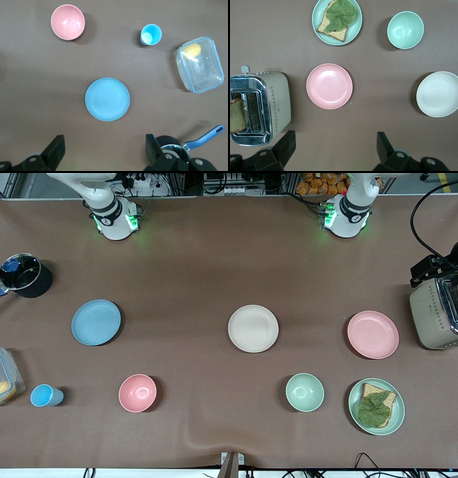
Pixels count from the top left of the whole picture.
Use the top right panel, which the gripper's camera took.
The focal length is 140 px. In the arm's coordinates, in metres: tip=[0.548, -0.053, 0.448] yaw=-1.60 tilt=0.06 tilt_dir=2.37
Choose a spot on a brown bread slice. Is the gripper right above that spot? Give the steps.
Brown bread slice: at (237, 115)
Where the gripper would land: (346, 87)
Offset right in the image ≈ -0.356 m
Offset up in the image ≈ -0.064 m
Image right, in the arm's axes = (cos(yaw), sin(yaw)) = (cos(-1.60), sin(-1.60)) = (-0.029, -1.000)
Image up, in the arm's axes = (-sin(yaw), cos(yaw)) = (1.000, -0.029)
Move = offset right × image right + offset up × image up = -0.356 × (-0.029, -1.000) + (-0.064) × (1.000, -0.029) = (-0.054, 0.358) m
New position = tip + move = (0.548, -0.053) + (-0.054, 0.358) = (0.494, 0.305) m
Distance to move = √((-0.054)² + 0.358²) = 0.362 m
Lined up (within 0.02 m)? 0.362 ≥ 0.02, so no
